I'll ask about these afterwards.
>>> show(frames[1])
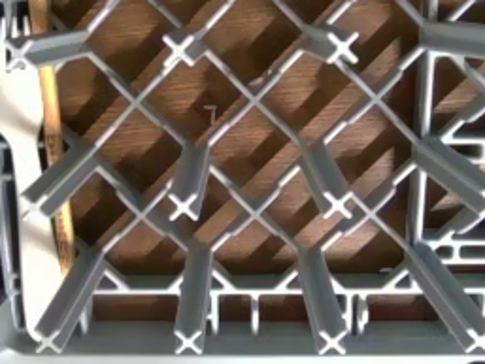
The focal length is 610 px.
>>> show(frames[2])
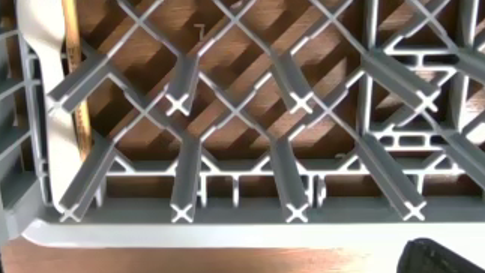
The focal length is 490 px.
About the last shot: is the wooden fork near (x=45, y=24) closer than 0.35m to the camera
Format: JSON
{"estimate": true}

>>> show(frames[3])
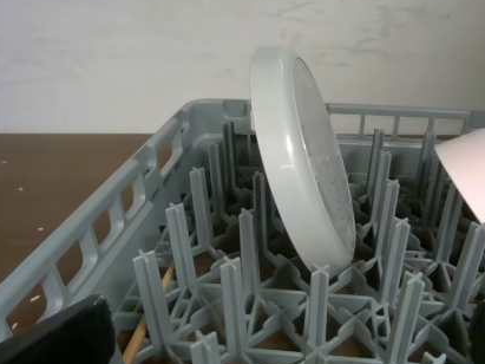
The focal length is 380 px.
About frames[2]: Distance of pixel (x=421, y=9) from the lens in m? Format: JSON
{"estimate_m": 0.269}

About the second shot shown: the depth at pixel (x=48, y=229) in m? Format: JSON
{"estimate_m": 0.301}

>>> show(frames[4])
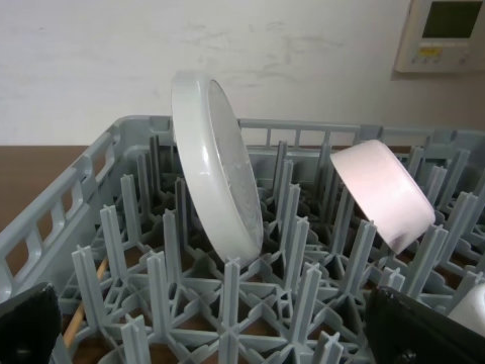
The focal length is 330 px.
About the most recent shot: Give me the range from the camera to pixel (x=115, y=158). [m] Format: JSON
{"estimate_m": 0.407}

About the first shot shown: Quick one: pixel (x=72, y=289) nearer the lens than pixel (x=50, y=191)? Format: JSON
{"estimate": false}

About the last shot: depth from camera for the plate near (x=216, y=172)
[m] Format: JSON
{"estimate_m": 0.223}

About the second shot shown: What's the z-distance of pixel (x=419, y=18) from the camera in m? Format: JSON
{"estimate_m": 0.273}

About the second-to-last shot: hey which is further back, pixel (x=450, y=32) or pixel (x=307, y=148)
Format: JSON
{"estimate": "pixel (x=450, y=32)"}

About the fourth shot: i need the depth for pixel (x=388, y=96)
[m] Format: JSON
{"estimate_m": 0.621}

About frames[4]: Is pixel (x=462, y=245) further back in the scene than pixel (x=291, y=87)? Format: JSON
{"estimate": false}

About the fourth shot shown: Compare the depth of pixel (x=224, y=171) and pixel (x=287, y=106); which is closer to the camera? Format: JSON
{"estimate": "pixel (x=224, y=171)"}

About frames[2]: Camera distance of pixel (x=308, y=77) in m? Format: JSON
{"estimate_m": 0.303}

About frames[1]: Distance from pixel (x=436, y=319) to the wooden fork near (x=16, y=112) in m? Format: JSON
{"estimate_m": 0.234}

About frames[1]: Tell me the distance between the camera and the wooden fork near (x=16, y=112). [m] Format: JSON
{"estimate_m": 0.273}

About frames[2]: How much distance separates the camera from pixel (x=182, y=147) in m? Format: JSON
{"estimate_m": 0.290}

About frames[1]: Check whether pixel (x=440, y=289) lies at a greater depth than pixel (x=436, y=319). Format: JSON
{"estimate": false}

